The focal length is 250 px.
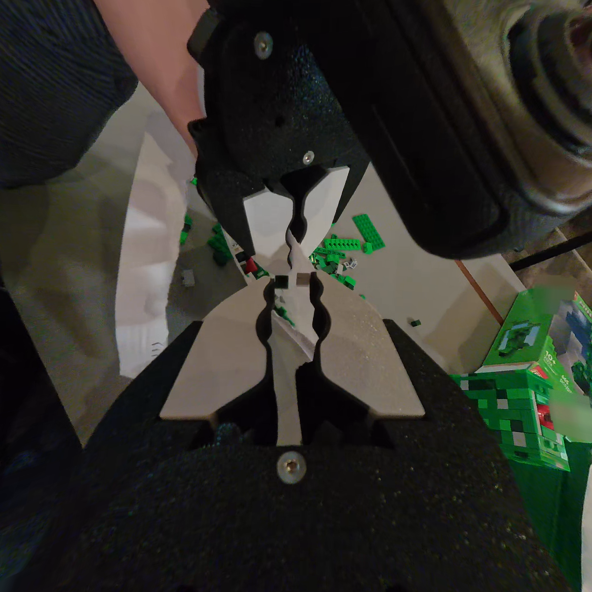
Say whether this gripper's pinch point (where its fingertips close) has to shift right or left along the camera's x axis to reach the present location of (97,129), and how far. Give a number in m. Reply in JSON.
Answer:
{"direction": "left", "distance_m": 0.136}

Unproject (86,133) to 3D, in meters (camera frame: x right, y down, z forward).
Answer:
(-0.143, -0.111, 0.169)

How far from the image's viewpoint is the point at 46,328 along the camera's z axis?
7.98 inches

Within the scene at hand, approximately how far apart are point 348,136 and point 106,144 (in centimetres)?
30.7

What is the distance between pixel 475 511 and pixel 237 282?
0.872 feet

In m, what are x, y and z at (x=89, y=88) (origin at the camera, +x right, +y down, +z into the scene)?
(-0.115, -0.115, 0.138)

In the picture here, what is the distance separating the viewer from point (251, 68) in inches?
2.88

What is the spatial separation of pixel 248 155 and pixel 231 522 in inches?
4.14

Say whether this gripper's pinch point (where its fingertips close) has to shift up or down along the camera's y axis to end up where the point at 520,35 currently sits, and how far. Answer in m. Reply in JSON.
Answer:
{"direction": "up", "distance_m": 0.034}

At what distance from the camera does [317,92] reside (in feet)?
0.29

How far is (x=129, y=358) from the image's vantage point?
0.599 ft

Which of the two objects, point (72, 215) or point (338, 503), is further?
point (72, 215)

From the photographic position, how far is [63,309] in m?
0.21

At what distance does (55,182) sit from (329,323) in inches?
12.43

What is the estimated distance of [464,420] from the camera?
0.06 metres

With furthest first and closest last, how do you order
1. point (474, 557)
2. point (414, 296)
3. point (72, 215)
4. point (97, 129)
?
point (414, 296)
point (72, 215)
point (97, 129)
point (474, 557)

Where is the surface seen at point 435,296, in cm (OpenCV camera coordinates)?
(23.6, 0.1, 42.0)

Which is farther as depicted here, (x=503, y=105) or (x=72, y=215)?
(x=72, y=215)

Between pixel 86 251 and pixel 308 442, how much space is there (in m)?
0.28

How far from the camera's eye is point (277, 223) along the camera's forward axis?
0.446 feet

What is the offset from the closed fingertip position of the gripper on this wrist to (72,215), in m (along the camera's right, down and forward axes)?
(-0.215, -0.068, 0.096)

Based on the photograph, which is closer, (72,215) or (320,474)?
(320,474)

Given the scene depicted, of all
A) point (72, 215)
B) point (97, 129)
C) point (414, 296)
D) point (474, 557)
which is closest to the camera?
point (474, 557)

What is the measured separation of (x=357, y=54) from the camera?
0.04m

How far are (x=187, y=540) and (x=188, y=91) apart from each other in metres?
0.14

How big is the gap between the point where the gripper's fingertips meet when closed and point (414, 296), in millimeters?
320

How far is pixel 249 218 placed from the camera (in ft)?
0.40
